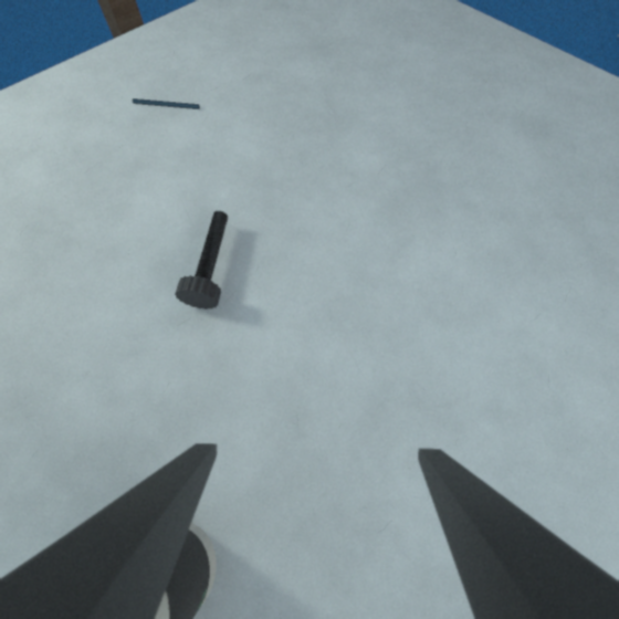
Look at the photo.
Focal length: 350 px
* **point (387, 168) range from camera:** 12.2 in
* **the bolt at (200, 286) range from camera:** 8.8 in
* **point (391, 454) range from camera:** 8.3 in
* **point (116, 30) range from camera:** 59.4 in
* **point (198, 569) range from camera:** 6.1 in
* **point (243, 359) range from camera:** 9.2 in
